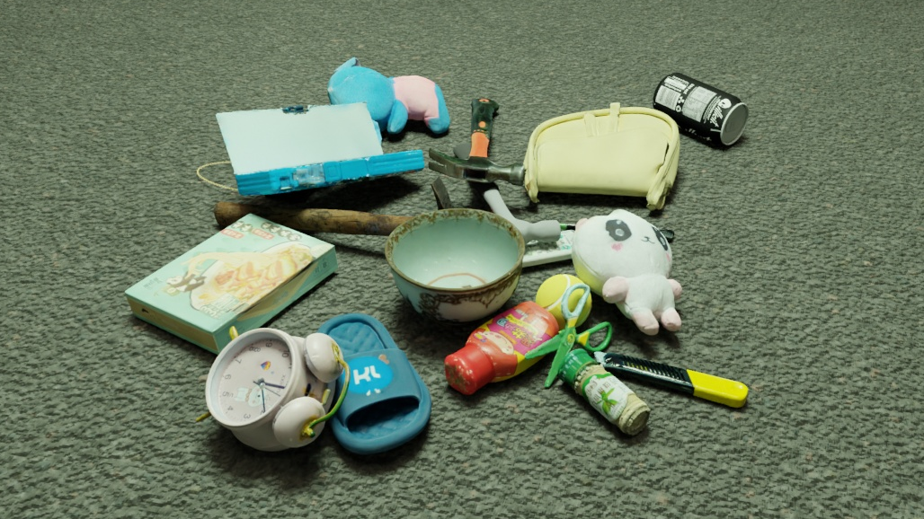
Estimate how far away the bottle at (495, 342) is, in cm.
90.3
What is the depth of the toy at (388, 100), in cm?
130.7
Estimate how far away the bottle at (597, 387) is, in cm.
86.6
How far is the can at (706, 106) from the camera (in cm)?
135.0
